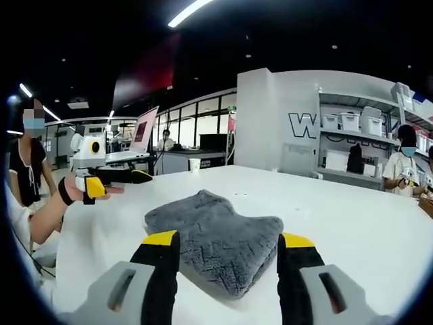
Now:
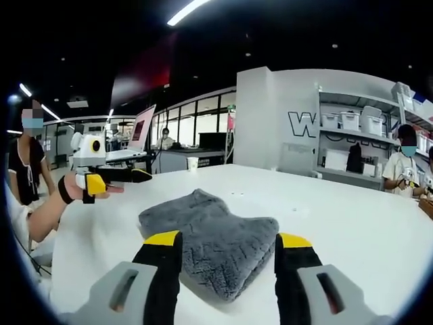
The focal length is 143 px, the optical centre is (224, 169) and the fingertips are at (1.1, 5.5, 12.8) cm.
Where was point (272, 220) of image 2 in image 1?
[276, 219]
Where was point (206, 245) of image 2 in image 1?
[215, 243]
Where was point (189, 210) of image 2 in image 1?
[194, 210]
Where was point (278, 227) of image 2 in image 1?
[282, 225]
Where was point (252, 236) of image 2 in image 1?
[259, 234]
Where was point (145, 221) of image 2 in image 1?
[152, 221]
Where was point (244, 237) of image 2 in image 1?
[251, 236]
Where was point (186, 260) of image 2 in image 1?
[195, 258]
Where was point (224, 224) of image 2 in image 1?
[230, 223]
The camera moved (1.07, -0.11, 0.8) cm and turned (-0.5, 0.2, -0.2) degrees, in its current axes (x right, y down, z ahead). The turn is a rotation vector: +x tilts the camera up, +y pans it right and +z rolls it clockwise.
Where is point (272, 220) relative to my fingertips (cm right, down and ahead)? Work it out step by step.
Match in image 1: (276, 219)
Lens distortion: small
Without the rotation = (276, 219) rotated by (0.5, -0.2, 0.2) degrees = (275, 218)
Parallax in x = 275 - 272 = 3 px, too small to triangulate
Depth: about 23.5 cm
Right of the camera: about 8.5 cm
Down from the camera: about 9.2 cm
From the fingertips = (right, down, depth) - fingertips = (8.5, 9.2, 23.5) - (1.1, 5.5, 12.8) = (7.4, 3.7, 10.7) cm
Would the fingertips close on that exact spot? no
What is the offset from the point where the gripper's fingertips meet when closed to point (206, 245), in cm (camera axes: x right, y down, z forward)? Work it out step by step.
Match in image 1: (215, 243)
Lens distortion: too large to triangulate
Depth: about 17.3 cm
Right of the camera: about -2.4 cm
Down from the camera: about 10.3 cm
From the fingertips = (right, down, depth) - fingertips = (-2.4, 10.3, 17.3) - (1.1, 5.5, 12.8) = (-3.5, 4.8, 4.5) cm
Would the fingertips close on that exact spot? no
